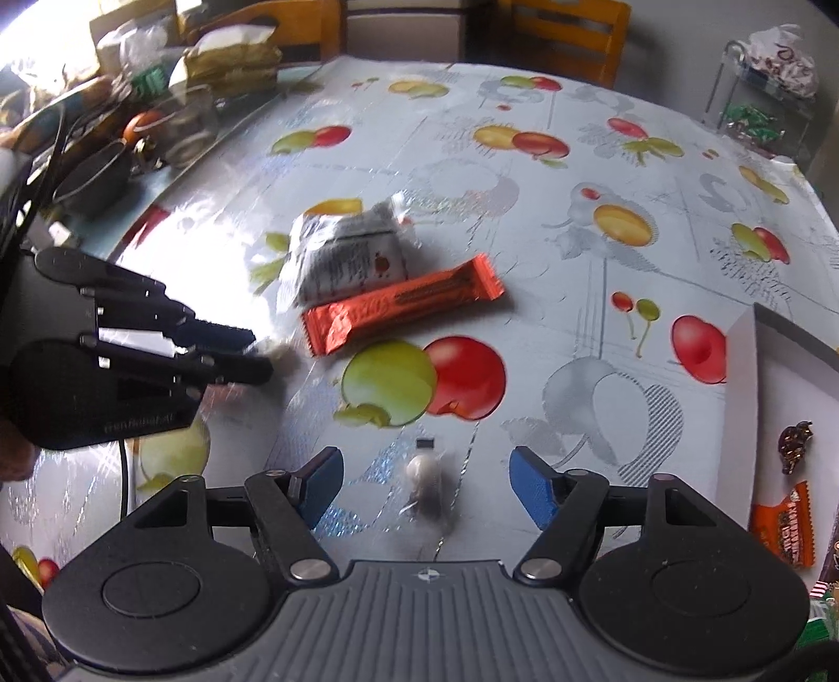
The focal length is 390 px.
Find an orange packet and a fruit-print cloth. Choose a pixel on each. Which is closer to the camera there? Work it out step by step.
Orange packet: pixel (330, 325), depth ≈ 22.9 cm
Fruit-print cloth: pixel (630, 231), depth ≈ 28.1 cm
Compare the depths: 22.9 < 28.1
Closer to the camera: orange packet
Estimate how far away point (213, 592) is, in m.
0.044
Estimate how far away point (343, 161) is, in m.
0.340
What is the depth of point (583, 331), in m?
0.232
